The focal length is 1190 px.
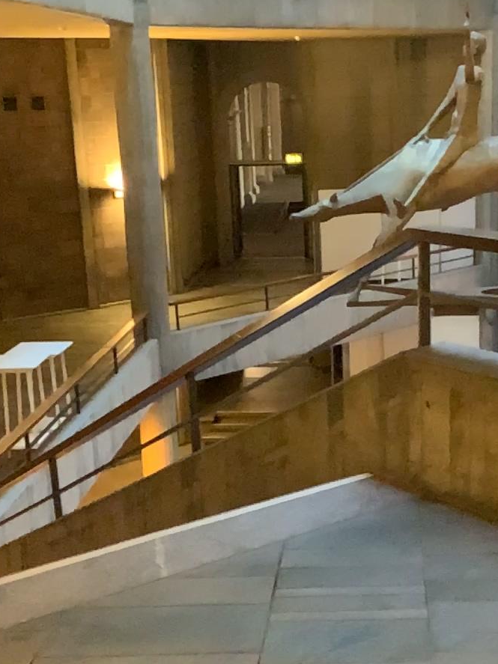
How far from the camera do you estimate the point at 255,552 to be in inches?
150

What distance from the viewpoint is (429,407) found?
420cm

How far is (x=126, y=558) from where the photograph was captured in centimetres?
382

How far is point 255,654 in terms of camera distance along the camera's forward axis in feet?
10.3

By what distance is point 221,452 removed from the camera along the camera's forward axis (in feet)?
16.2

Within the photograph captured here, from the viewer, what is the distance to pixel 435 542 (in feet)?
12.5

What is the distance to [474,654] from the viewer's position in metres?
3.04
